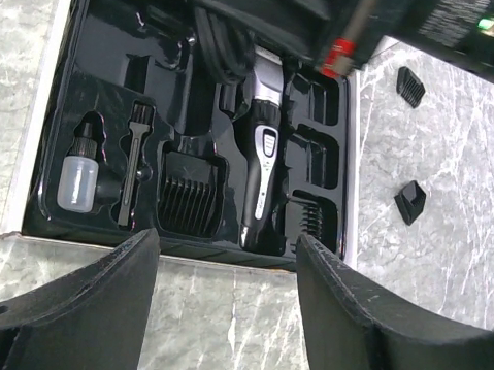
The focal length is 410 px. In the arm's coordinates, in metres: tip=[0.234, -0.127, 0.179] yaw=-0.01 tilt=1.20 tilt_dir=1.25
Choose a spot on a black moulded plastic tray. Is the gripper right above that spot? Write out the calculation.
Black moulded plastic tray: pixel (131, 52)
Where the gripper would land: (85, 258)
Offset right in the picture ~ 0.011 m
Offset up in the picture ~ 0.152 m
Picture right, in the arm's axes = (cos(yaw), sin(yaw)) = (cos(-0.01), sin(-0.01)) = (1.000, -0.010)
Picture up, in the arm's axes = (-sin(yaw), cos(yaw)) = (0.010, 1.000)
Move = offset right * picture right + offset up * picture up = 0.011 * (1.000, -0.010) + 0.152 * (0.010, 1.000) = (0.013, 0.152) m
Target = tip + move = (0.234, -0.127) + (0.013, 0.152) = (0.247, 0.025) m
Distance to move = sqrt(0.013**2 + 0.152**2) = 0.153 m
Lined up (within 0.02 m)? 0.153 >= 0.02, so no
